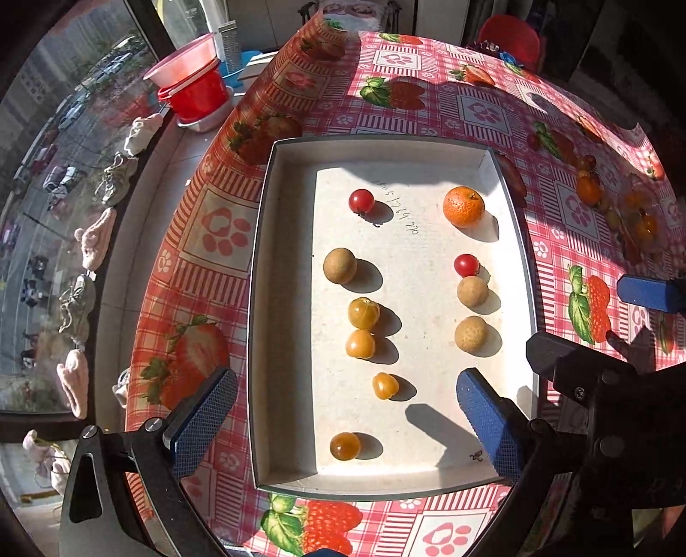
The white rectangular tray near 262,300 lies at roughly 19.5 centimetres from the camera.
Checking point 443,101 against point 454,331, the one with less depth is point 454,331.
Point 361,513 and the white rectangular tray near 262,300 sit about 19.7 centimetres from each other.
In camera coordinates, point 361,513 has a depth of 16.3 centimetres.
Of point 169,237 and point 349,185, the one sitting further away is point 349,185.
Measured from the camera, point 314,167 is 23.6 centimetres away.
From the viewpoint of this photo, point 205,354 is 19.6 centimetres away.
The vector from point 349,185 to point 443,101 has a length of 20.3 centimetres.
